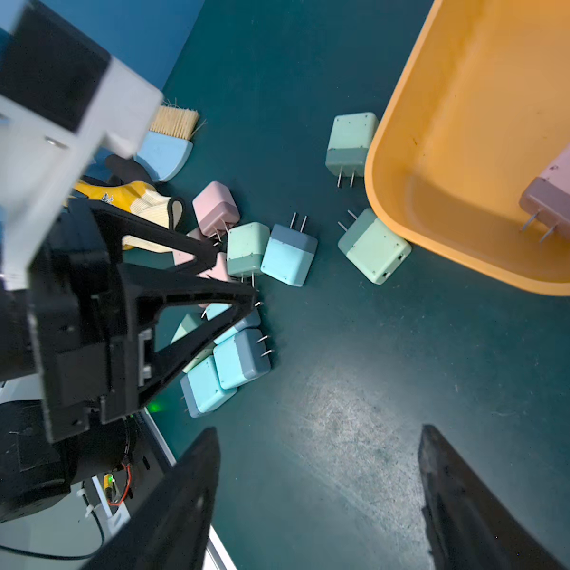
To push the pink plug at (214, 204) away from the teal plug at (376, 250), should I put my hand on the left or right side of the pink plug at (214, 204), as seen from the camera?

right

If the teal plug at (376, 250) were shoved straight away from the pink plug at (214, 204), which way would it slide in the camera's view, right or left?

right

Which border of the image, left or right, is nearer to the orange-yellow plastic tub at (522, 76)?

right

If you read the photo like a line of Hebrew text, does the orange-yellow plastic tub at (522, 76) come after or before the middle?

before

